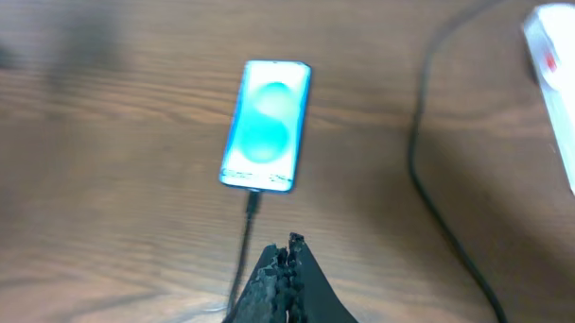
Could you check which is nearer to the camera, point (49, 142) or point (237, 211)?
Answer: point (237, 211)
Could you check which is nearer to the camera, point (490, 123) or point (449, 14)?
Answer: point (490, 123)
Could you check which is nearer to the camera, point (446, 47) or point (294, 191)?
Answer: point (294, 191)
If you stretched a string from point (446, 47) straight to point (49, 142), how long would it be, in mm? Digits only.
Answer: 480
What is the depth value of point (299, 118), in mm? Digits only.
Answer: 333
